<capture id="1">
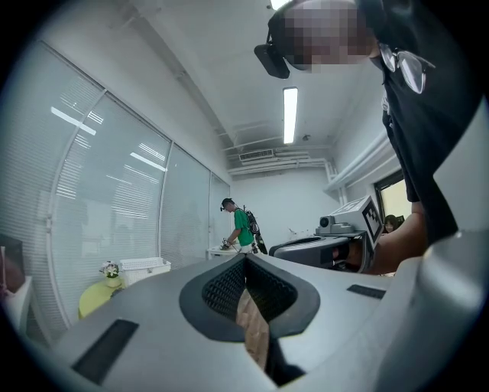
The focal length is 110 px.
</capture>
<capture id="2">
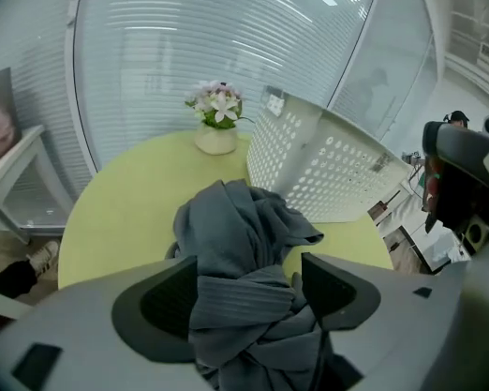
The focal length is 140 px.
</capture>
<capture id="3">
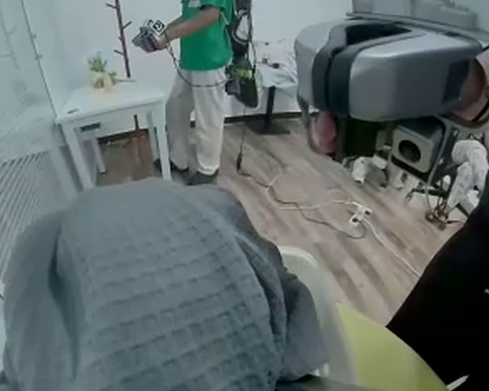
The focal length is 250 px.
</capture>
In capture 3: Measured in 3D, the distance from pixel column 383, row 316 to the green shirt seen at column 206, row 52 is 1.78 meters.
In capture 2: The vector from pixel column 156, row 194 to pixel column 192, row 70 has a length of 0.42 meters.
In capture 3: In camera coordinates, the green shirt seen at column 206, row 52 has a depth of 1.44 meters.
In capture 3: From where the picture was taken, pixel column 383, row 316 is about 1.28 meters away.
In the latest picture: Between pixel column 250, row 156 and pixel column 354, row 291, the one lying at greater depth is pixel column 250, row 156.
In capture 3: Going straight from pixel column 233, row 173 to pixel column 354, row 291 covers 1.33 meters.
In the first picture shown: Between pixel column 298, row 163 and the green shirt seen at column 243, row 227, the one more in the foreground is the green shirt seen at column 243, row 227.
